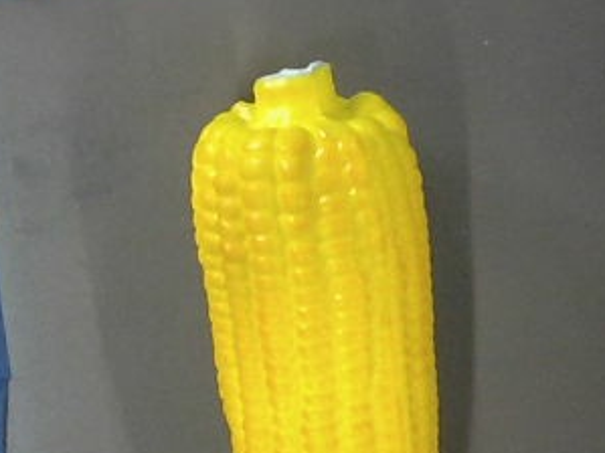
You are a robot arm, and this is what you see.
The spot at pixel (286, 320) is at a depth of 17 cm.
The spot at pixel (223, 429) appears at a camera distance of 22 cm.
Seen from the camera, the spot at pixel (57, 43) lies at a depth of 19 cm.
